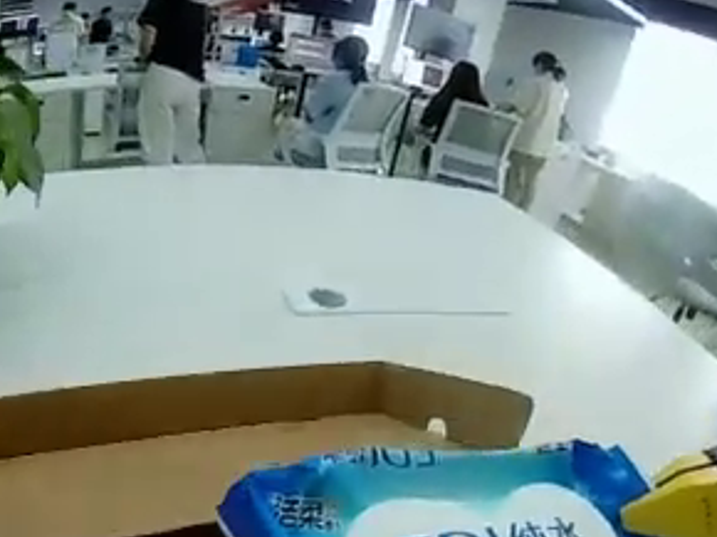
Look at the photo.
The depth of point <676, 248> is 2.627 m.
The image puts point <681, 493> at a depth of 0.155 m.
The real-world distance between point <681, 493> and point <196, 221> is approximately 0.689 m.
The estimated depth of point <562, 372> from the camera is 0.552 m.
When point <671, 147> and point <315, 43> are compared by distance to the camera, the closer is point <315, 43>.
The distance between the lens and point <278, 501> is 0.130 m.
